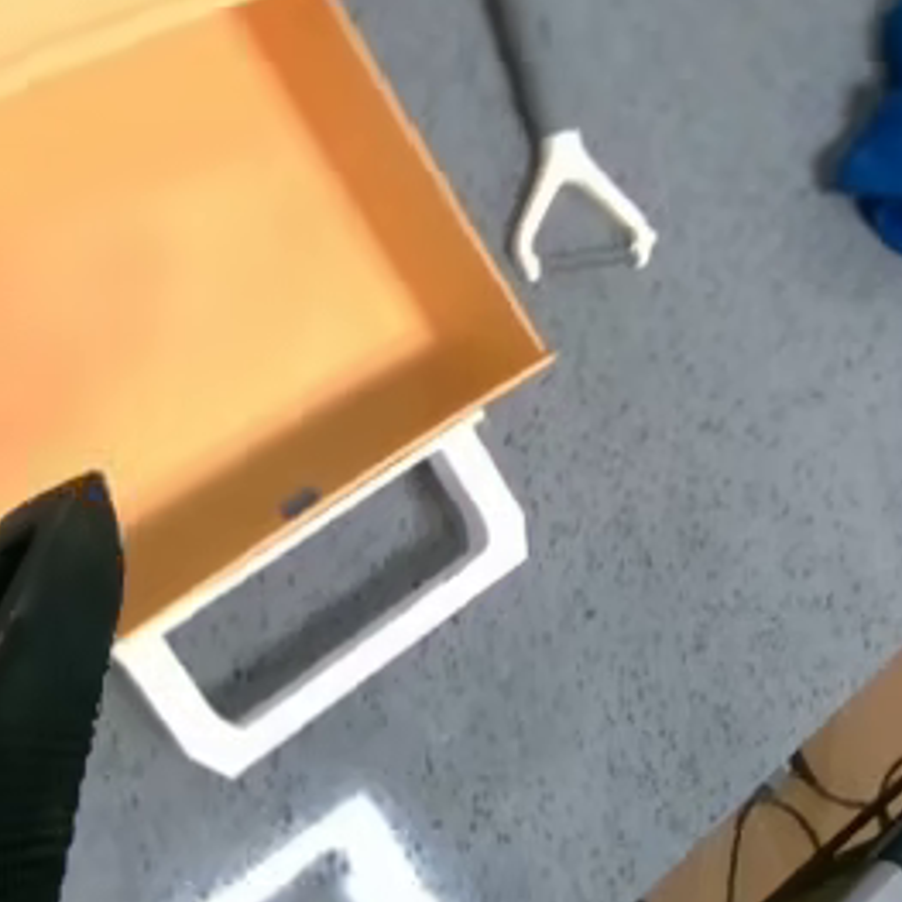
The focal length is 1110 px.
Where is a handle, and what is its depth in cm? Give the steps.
Position in the image: (228, 745)
Edge pixels: (162, 718), (512, 495)
Apparent size = sqrt((512 - 162)^2 + (718 - 495)^2) = 415 px
Physical size: about 14.5 cm
Distance from the camera = focal length * physical size / apparent size = 1110 * 14.5 / 415 = 38.8 cm
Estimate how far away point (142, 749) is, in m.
0.377
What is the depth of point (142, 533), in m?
0.381
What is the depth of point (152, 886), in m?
0.374
